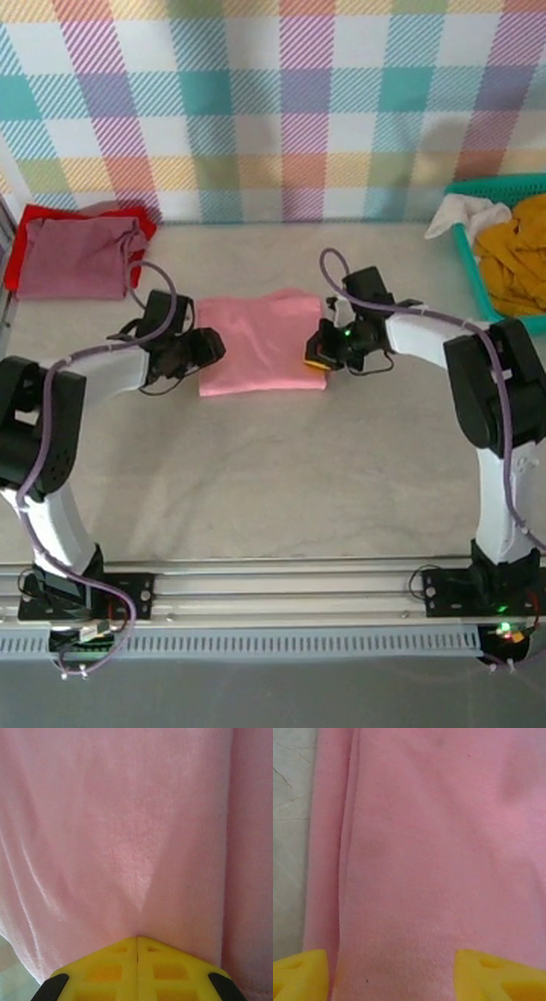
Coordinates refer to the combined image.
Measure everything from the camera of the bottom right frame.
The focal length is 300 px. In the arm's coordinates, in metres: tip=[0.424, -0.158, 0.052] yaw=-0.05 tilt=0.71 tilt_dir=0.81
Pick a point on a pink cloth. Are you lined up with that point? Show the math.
Pink cloth: pixel (454, 836)
Where the gripper would land if lowered straight down: (364, 950)
Offset right in the image ≈ 0.043 m
Offset up in the image ≈ 0.044 m
Image right, in the arm's axes = (cos(yaw), sin(yaw)) = (cos(-0.05), sin(-0.05)) = (0.999, -0.050)
Image up, in the arm's axes = (-sin(yaw), cos(yaw)) = (0.050, 0.999)
Move = offset right × image right + offset up × image up = 0.043 × (0.999, -0.050) + 0.044 × (0.050, 0.999) = (0.045, 0.042) m
Target = tip + move = (0.424, -0.158) + (0.045, 0.042) = (0.469, -0.116) m
Distance to move = √(0.045² + 0.042²) = 0.062 m
Lined up (within 0.02 m)? 0.062 ≥ 0.02, so no
